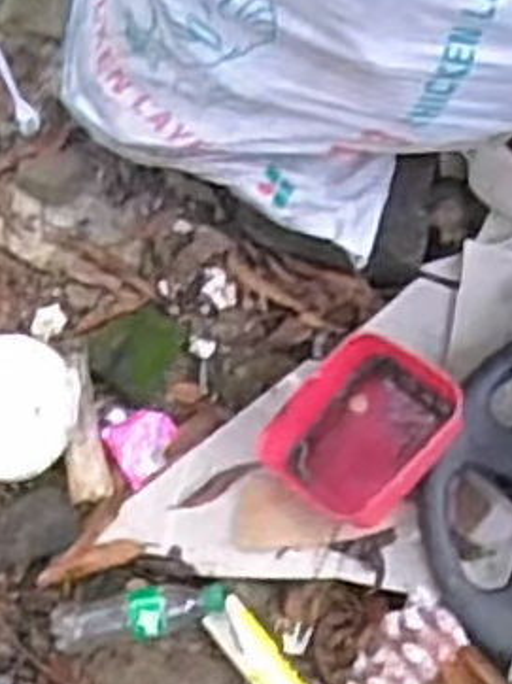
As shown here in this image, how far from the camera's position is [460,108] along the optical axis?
1.14 meters

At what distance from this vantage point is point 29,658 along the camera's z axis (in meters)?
1.30

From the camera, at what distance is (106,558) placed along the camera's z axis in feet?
4.40

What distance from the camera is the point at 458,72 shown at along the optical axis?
3.535 ft

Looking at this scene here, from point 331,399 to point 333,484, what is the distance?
97 millimetres

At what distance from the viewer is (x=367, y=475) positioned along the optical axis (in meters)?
1.33

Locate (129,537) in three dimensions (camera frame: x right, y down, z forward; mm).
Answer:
(-147, 227, 1347)

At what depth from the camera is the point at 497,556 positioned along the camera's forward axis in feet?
4.33

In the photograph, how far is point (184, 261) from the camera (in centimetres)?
147.6

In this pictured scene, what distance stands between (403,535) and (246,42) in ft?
1.86

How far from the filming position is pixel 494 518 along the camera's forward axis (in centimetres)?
133.2

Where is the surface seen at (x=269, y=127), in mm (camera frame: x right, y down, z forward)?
(13, -225, 1244)

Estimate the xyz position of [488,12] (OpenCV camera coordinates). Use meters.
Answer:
(0.196, -0.278, 1.013)

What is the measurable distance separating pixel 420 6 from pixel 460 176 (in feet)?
1.64

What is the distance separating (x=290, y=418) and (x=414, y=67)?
1.473 ft

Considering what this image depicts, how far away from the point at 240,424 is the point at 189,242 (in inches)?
9.74

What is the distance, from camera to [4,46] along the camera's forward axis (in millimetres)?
1518

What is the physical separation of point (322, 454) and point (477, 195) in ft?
1.21
